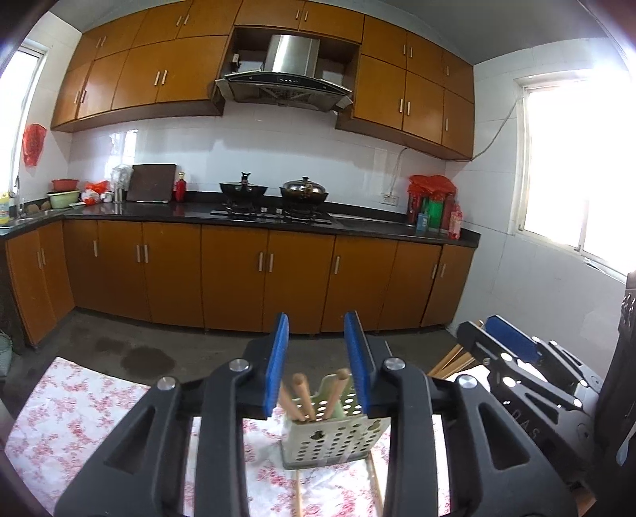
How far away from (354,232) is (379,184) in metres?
0.759

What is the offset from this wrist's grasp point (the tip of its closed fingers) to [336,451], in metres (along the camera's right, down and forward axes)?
(0.026, 0.211, 0.111)

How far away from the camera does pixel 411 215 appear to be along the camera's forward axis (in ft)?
6.229

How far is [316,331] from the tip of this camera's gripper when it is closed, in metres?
1.482

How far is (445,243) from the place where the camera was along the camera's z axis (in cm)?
153.5

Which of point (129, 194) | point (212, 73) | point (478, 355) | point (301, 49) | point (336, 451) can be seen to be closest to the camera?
point (478, 355)

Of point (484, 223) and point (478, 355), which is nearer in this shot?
point (478, 355)

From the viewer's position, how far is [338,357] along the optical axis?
140.6cm

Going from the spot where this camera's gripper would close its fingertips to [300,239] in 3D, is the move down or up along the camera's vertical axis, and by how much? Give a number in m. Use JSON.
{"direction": "up", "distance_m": 0.146}

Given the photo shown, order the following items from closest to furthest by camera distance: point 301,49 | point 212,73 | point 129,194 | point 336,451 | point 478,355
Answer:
point 478,355 < point 336,451 < point 212,73 < point 301,49 < point 129,194

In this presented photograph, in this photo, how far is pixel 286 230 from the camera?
1.301 m

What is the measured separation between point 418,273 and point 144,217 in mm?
1753

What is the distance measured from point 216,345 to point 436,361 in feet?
4.704

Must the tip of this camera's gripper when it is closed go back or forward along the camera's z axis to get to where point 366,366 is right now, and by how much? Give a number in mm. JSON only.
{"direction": "back", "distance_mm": 51}

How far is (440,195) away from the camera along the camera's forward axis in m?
1.756

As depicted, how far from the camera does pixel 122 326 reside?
3.999 ft

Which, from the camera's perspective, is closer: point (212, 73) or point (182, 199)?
point (212, 73)

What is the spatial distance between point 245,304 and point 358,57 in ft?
5.913

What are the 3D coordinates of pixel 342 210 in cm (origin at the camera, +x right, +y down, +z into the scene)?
(20.7, -38.6, 189.6)

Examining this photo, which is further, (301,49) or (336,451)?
(301,49)

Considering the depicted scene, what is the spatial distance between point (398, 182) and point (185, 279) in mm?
1769

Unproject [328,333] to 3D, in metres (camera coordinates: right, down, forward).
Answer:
(0.084, 0.510, 1.625)

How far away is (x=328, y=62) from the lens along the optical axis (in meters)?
1.507

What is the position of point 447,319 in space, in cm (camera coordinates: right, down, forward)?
(108.9, 50.2, 178.0)

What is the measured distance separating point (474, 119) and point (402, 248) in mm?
1385

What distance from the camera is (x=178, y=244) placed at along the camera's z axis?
119.6cm

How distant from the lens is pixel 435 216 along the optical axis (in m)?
1.815
